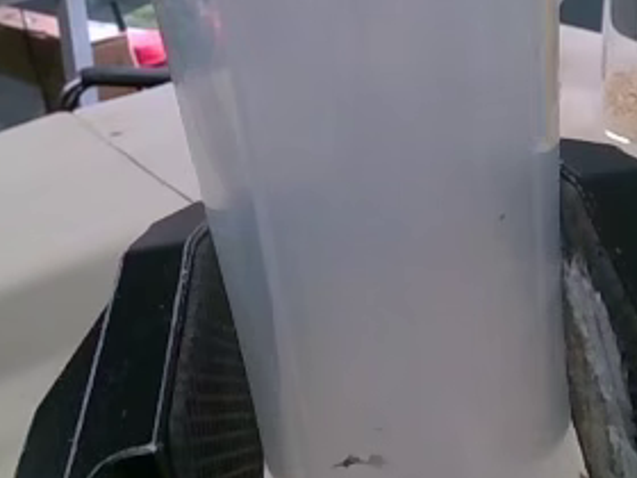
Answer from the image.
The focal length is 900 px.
**From the viewpoint of this shot, is pixel (371, 69) under 10 centimeters away? (Y/N)**
Y

**What's the distance between pixel (371, 69) and pixel (328, 265)? Tell me briefly.**
Straight-line distance, pixel (371, 69) to pixel (328, 265): 1.7 centimeters.

**How far is pixel (262, 301) from me, looking through this camera? Answer in a sentence.**
The z-distance from the camera to pixel (262, 301) is 7.9 centimeters.

**What distance separates pixel (244, 415) from the camera? Answer in a sentence.**
Pixel (244, 415) sits 8.4 centimeters from the camera.

**Give me the depth of pixel (328, 265). Answer in a sentence.**
The depth at pixel (328, 265) is 7.5 centimeters.

**What's the z-distance of pixel (383, 244) from the camera? Answer in a sentence.**
Measured from the camera, pixel (383, 244) is 7.4 centimeters away.

**Find the distance between pixel (242, 137) and the camera. Answer in a sentence.**
The camera is separated from pixel (242, 137) by 7.3 centimeters.

